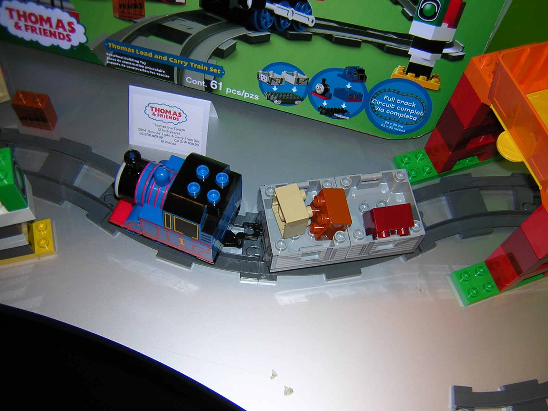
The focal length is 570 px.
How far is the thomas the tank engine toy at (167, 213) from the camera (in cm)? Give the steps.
Edge pixels: (117, 171), (234, 218)
True span: about 10.5 cm
Apparent span = sqrt((234 - 117)^2 + (218 - 171)^2) = 126 px
Depth = focal length * true span / apparent span = 570 * 10.5 / 126 = 47.5 cm
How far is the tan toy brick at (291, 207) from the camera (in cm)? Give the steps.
Edge pixels: (283, 185), (300, 234)
True span: about 4.4 cm
Apparent span = sqrt((300 - 283)^2 + (234 - 185)^2) = 52 px
Depth = focal length * true span / apparent span = 570 * 4.4 / 52 = 48.2 cm
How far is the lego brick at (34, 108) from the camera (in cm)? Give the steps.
Edge pixels: (13, 109), (54, 109)
True span: about 4.0 cm
Apparent span = 54 - 13 = 41 px
Depth = focal length * true span / apparent span = 570 * 4.0 / 41 = 55.6 cm
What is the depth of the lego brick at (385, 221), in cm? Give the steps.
Edge pixels: (364, 225), (413, 218)
True span: about 4.2 cm
Apparent span = sqrt((413 - 364)^2 + (225 - 218)^2) = 49 px
Depth = focal length * true span / apparent span = 570 * 4.2 / 49 = 48.9 cm
